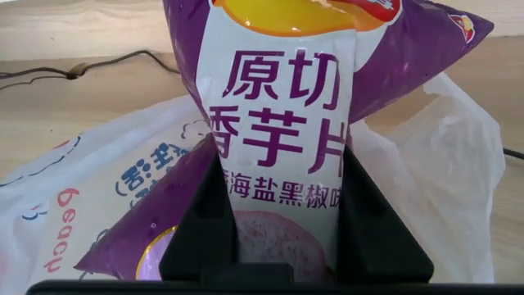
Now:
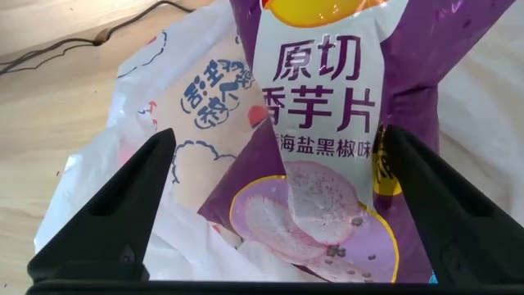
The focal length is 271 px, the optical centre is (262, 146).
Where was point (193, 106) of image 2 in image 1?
[131, 188]
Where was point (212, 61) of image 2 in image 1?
[163, 144]
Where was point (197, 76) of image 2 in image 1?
[141, 159]
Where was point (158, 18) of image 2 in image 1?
[135, 66]
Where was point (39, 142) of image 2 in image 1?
out of view
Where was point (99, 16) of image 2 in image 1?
[78, 51]
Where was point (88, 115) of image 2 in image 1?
[35, 156]
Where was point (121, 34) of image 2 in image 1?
[95, 74]
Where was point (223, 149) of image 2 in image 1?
hidden
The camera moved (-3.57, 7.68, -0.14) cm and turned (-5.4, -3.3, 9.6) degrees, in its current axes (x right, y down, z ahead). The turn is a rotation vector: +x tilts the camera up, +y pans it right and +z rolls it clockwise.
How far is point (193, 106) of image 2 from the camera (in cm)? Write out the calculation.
Same point in image 1: (131, 188)
Lens distortion: small
With the camera's turn undone = (131, 188) rotated by (5.4, 3.3, -9.6) degrees = (158, 181)
Shift in y = 181 - 106 = 75 px
Pixels from centre = 181 - 146 = 35 px
Depth = (focal length * move down - pixels from centre * move ahead) / shift = (271 * 7.68 - 35 * (-0.14)) / 75 = (2081.28 - (-4.9)) / 75 = 2086.18 / 75 = 27.8 cm
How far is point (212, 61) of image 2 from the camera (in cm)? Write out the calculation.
Same point in image 1: (163, 144)
Lens distortion: small
With the camera's turn undone = (163, 144) rotated by (5.4, 3.3, -9.6) degrees = (179, 134)
Shift in y = 134 - 61 = 73 px
Pixels from centre = 134 - 146 = -12 px
Depth = (focal length * move down - pixels from centre * move ahead) / shift = (271 * 7.68 - (-12) * (-0.14)) / 73 = (2081.28 - 1.68) / 73 = 2079.6 / 73 = 28.5 cm
